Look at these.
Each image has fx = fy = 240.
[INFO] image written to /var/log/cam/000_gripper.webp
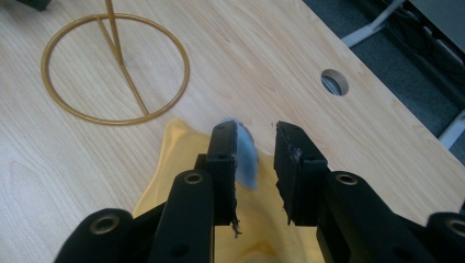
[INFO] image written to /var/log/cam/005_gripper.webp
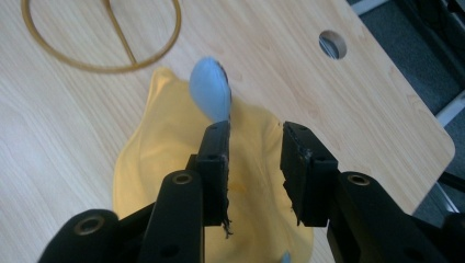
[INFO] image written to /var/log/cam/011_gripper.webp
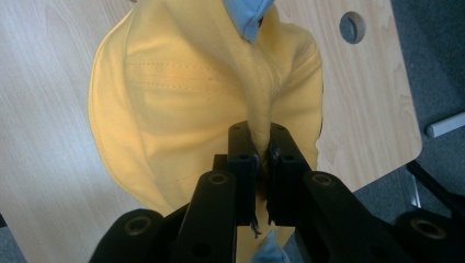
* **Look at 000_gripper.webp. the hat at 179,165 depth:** 25 cm
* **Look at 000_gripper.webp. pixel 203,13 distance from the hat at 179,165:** 23 cm
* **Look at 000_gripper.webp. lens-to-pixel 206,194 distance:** 6 cm
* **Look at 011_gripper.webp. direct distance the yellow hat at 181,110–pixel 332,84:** 30 cm
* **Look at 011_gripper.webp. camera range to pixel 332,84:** 37 cm
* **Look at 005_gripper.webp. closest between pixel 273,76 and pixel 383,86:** Pixel 273,76
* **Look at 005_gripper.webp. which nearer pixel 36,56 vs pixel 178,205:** Pixel 178,205
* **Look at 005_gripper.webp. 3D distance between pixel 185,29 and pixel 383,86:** 31 cm
